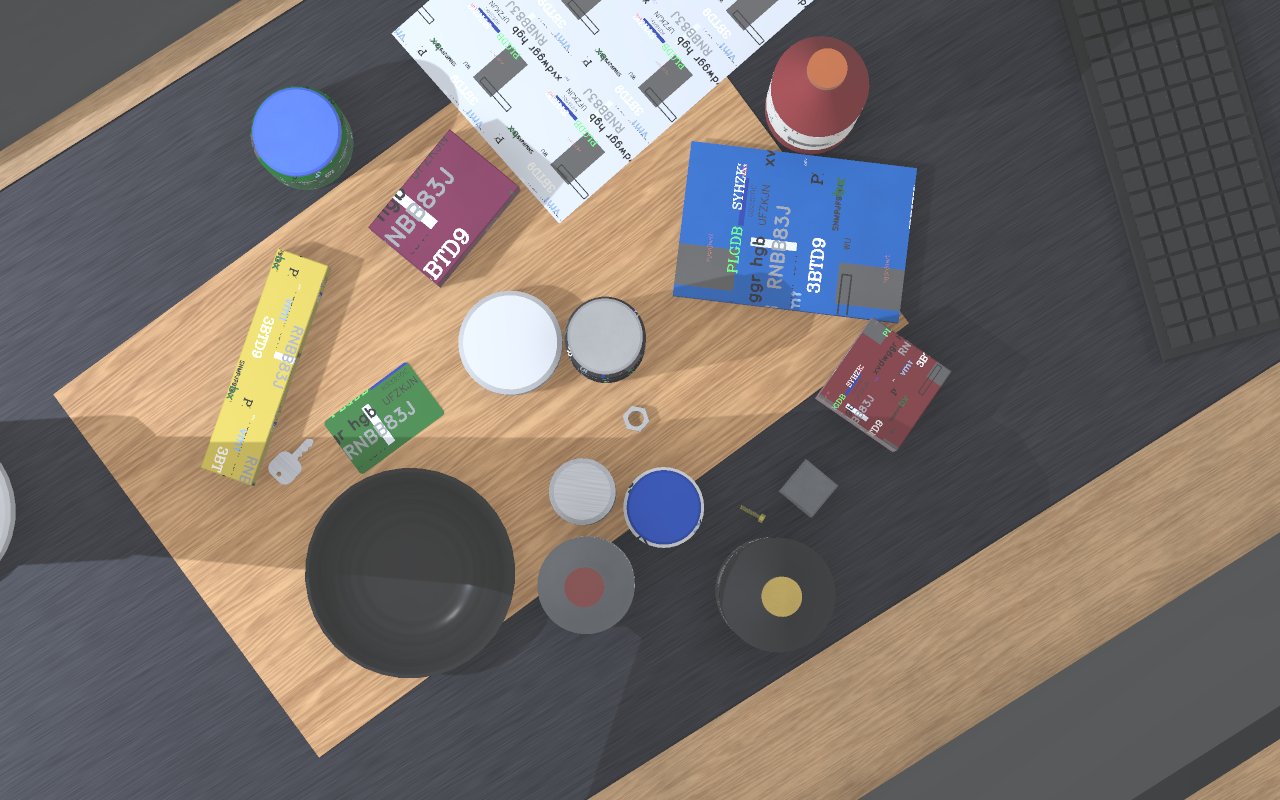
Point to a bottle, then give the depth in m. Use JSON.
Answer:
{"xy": [816, 94], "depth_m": 3.183}

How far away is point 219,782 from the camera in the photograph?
341.3 cm

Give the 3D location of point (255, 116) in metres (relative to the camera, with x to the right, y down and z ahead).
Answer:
(-0.308, -0.227, 3.320)

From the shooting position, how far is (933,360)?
336.1cm

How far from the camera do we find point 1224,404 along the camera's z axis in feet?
13.807

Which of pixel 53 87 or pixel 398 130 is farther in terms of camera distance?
pixel 53 87

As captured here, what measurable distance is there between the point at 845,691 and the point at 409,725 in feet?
2.886

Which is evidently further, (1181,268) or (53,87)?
(53,87)

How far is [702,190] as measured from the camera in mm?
3413

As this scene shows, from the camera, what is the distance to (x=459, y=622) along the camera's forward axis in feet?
11.172

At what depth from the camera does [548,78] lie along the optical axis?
3.429 meters

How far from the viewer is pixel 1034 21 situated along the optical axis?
11.265 ft

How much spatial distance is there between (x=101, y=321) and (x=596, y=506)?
1.504 feet

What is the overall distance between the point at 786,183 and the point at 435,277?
0.983ft

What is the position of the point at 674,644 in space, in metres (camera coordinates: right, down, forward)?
(0.028, 0.201, 3.417)

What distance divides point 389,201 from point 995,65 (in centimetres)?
51.4

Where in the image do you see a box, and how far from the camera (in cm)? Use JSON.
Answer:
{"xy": [266, 367], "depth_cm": 338.7}

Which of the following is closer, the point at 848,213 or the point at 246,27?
the point at 848,213

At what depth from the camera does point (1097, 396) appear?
11.233 feet
